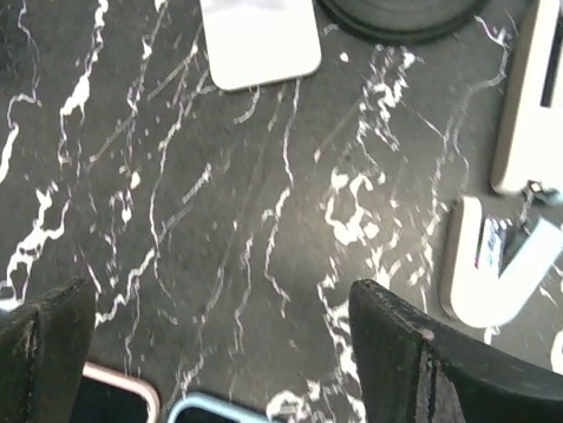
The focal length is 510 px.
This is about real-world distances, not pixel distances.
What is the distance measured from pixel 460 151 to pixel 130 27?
217mm

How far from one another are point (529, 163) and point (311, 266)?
4.95 inches

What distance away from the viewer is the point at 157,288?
0.306 metres

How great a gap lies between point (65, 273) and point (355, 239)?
181mm

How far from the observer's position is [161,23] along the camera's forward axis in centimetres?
32.3

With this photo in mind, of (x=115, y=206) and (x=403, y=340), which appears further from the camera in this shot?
(x=115, y=206)

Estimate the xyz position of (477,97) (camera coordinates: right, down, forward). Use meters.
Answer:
(0.111, -0.065, 0.301)

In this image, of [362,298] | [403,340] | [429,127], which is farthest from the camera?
[429,127]

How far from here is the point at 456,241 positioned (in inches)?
10.75

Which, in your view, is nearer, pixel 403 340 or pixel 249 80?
pixel 403 340

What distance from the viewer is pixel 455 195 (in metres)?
0.297

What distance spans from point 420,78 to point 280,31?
8.7cm

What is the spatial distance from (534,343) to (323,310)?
114mm

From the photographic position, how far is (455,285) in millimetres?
266

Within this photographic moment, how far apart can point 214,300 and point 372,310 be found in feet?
0.626

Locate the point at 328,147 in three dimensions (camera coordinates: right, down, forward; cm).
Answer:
(2.7, -3.8, 30.6)

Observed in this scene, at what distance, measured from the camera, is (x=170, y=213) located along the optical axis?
0.310m

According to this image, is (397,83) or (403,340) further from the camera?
(397,83)

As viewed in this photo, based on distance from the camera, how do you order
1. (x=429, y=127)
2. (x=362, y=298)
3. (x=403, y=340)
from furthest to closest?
(x=429, y=127) > (x=362, y=298) > (x=403, y=340)

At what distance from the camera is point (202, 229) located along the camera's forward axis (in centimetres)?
30.7

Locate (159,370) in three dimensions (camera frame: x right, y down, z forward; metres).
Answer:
(-0.073, 0.096, 0.301)

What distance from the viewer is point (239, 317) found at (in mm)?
300

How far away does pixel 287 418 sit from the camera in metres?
0.292
